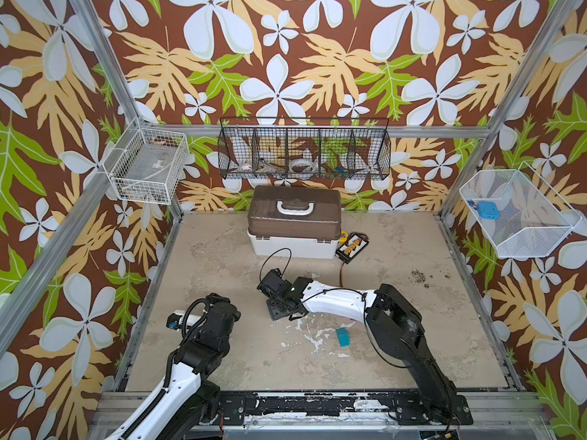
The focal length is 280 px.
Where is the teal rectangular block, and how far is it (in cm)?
(343, 336), 87.8 cm
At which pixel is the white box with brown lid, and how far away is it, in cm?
(283, 221), 90.8 cm
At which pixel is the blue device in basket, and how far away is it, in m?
(487, 210), 0.874 m
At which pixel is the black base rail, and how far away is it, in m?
(376, 407), 0.766 m
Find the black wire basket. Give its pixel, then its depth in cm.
(255, 147), 98.0 cm
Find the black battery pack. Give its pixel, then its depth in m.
(356, 242), 1.107 m
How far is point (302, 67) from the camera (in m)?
0.805
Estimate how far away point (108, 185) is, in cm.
75.9
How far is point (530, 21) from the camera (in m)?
0.734
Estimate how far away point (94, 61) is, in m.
0.761
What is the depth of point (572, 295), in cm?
67.4
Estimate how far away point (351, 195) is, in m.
1.195
